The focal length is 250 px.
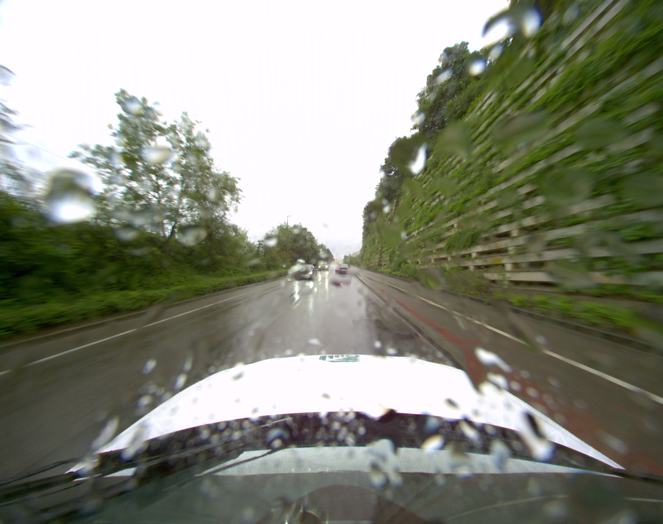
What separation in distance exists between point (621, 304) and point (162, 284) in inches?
516

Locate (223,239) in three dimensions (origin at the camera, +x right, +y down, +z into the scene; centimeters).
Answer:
(-707, -130, 1560)

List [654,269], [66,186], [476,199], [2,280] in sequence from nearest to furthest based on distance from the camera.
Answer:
[654,269] → [2,280] → [66,186] → [476,199]

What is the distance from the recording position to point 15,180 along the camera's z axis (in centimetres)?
608

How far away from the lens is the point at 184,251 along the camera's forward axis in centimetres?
1387

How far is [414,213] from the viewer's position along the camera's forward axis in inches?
876

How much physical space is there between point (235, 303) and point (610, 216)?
36.3 feet

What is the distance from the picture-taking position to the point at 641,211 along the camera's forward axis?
16.1 ft

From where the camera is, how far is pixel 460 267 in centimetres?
1182

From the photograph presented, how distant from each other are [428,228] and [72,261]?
16923 millimetres

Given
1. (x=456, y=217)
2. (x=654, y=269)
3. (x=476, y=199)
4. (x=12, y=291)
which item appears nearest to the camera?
(x=654, y=269)

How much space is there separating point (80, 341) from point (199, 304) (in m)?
4.24

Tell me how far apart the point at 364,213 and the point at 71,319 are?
76.2m

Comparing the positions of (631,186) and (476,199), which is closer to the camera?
(631,186)

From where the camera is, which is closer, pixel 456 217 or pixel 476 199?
pixel 476 199

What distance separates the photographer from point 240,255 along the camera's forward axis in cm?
2097

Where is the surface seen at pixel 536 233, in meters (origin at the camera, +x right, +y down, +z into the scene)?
(5.99, -0.80, 7.41)

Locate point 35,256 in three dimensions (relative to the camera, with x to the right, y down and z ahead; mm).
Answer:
(-7528, -104, 6207)

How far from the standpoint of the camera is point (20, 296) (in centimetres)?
570

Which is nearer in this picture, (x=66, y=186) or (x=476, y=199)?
(x=66, y=186)

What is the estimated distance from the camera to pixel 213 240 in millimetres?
15717

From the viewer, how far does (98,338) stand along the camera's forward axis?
16.8ft

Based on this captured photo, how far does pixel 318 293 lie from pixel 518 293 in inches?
316
